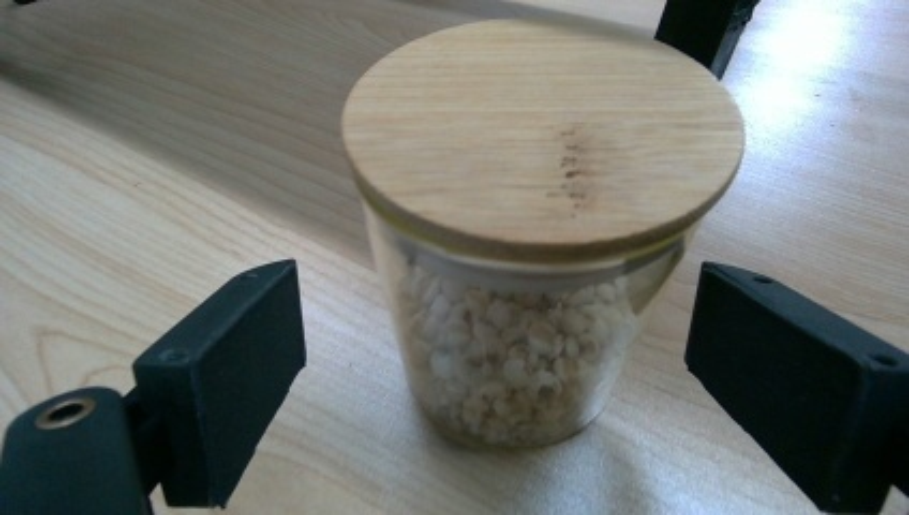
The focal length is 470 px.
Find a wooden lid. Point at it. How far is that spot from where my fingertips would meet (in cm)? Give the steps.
Where the fingertips would meet: pixel (490, 284), depth ~ 11.2 cm
Wooden lid: pixel (543, 136), depth ~ 7.4 cm
Ahead = object depth - fingertip depth = 7.4 - 11.2 = -3.8 cm
Right of the fingertips ~ 0.5 cm
Down from the fingertips ~ -2.6 cm
Straight-line distance = sqrt(ahead**2 + right**2 + down**2) = sqrt((-3.8)**2 + 0.5**2 + (-2.6)**2) = 4.6 cm
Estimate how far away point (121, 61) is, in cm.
27.6
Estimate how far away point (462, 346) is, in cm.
9.0
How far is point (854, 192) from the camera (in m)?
0.181
